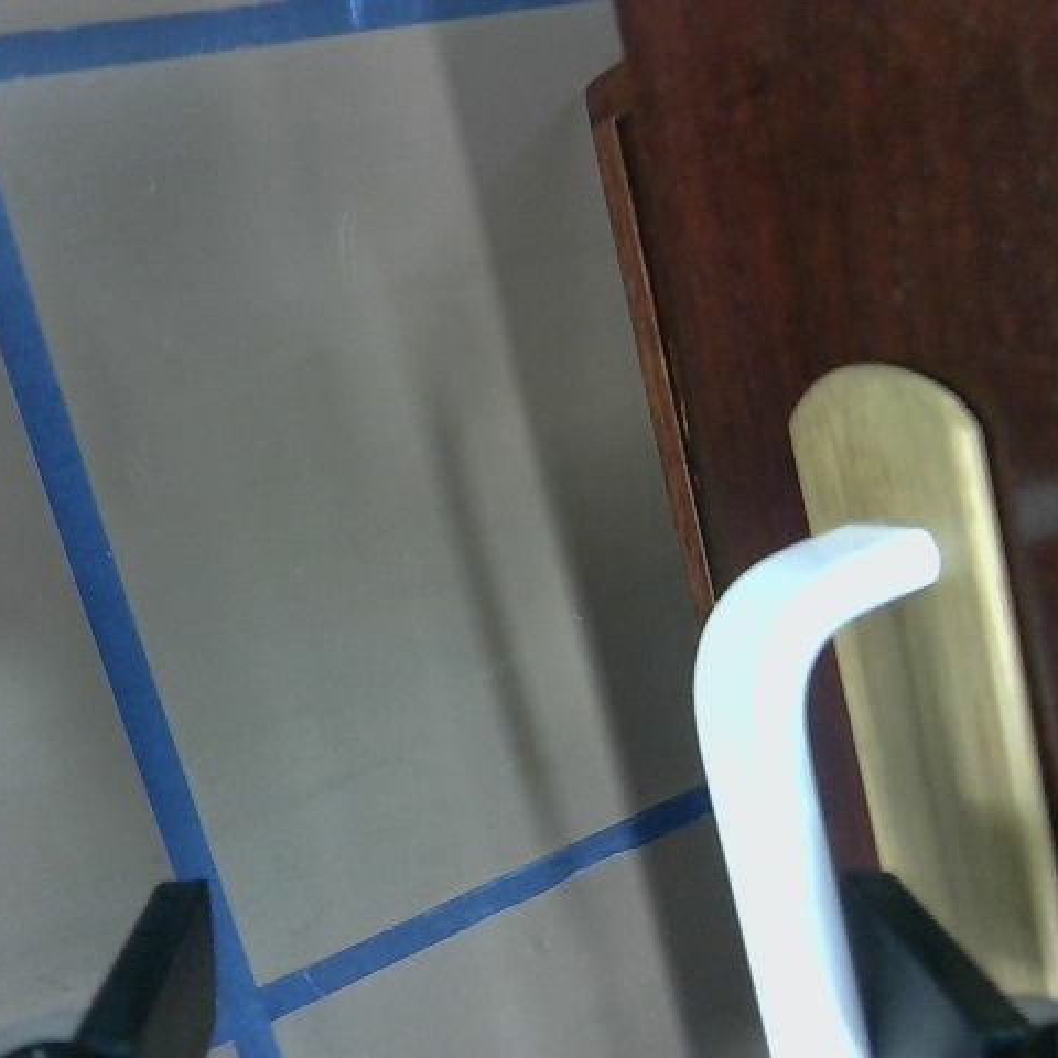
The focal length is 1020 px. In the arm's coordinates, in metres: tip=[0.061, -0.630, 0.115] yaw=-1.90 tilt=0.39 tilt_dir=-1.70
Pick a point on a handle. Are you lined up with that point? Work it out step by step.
Handle: pixel (770, 627)
Going straight down, the gripper lands at: (321, 738)
Gap right in the image ≈ 0.023 m
Gap up in the image ≈ 0.045 m
Image right, in the arm's axes = (cos(yaw), sin(yaw)) = (cos(-1.90), sin(-1.90)) = (-0.323, -0.946)
Image up, in the arm's axes = (-sin(yaw), cos(yaw)) = (0.946, -0.323)
Move = gap right · image right + gap up · image up = 0.023 · (-0.323, -0.946) + 0.045 · (0.946, -0.323) = (0.035, -0.036) m
New position = tip + move = (0.061, -0.630) + (0.035, -0.036) = (0.096, -0.666) m
Length of the move = √(0.035² + (-0.036)²) = 0.050 m
Lined up (within 0.02 m)? 0.050 ≥ 0.02, so no
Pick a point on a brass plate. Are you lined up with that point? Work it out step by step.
Brass plate: pixel (887, 446)
Going straight down, the gripper lands at: (321, 738)
Gap right in the image ≈ 0.047 m
Gap up in the image ≈ 0.069 m
Image right, in the arm's axes = (cos(yaw), sin(yaw)) = (cos(-1.90), sin(-1.90)) = (-0.323, -0.946)
Image up, in the arm's axes = (-sin(yaw), cos(yaw)) = (0.946, -0.323)
Move = gap right · image right + gap up · image up = 0.047 · (-0.323, -0.946) + 0.069 · (0.946, -0.323) = (0.050, -0.067) m
New position = tip + move = (0.061, -0.630) + (0.050, -0.067) = (0.111, -0.697) m
Length of the move = √(0.050² + (-0.067)²) = 0.084 m
Lined up (within 0.02 m)? 0.084 ≥ 0.02, so no
